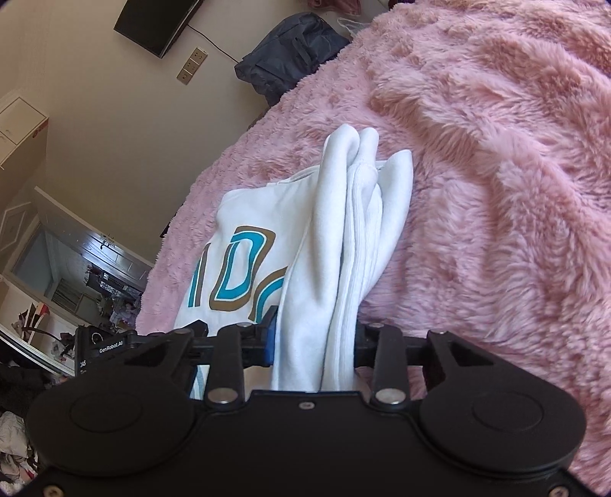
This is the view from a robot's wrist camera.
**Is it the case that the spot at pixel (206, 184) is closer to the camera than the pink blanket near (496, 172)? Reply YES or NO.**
NO

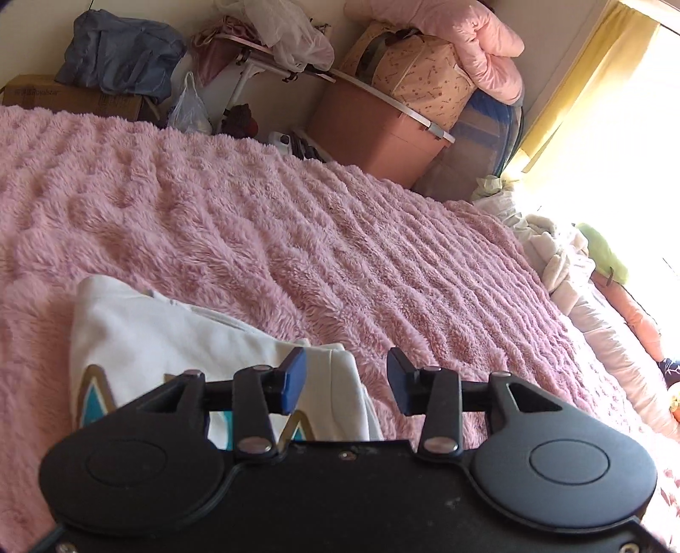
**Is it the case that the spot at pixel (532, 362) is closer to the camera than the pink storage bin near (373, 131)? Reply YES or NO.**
YES

